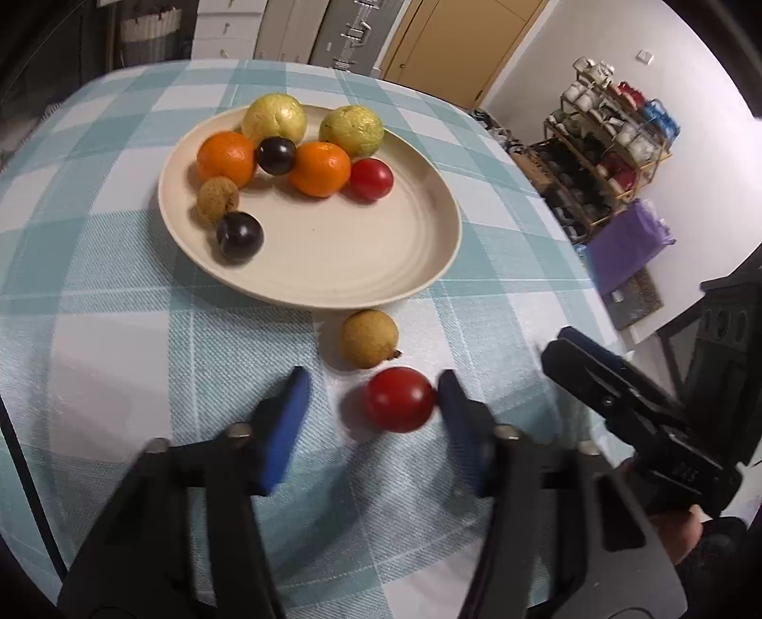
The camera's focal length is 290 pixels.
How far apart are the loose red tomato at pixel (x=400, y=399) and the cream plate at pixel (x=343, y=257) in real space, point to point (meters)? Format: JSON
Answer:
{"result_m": 0.088}
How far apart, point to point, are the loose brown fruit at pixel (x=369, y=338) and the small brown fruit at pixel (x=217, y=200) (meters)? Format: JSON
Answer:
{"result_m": 0.102}
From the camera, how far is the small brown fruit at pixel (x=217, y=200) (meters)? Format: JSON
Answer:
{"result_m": 0.127}
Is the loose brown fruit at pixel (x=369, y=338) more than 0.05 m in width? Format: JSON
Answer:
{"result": false}
